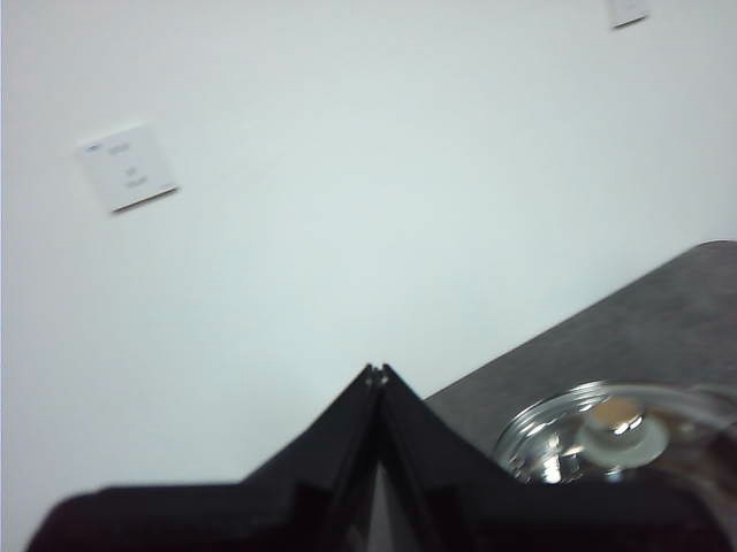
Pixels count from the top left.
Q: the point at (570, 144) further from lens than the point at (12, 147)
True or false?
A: True.
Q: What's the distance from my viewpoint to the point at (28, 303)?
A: Roughly 65.5 cm.
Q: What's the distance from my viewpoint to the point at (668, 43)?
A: Roughly 91.7 cm.
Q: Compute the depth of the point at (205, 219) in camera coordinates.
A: Roughly 71.5 cm.
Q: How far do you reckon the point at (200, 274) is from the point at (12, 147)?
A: Roughly 26.2 cm.
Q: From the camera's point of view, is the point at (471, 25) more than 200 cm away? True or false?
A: False.
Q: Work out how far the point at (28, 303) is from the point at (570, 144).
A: Roughly 84.5 cm.
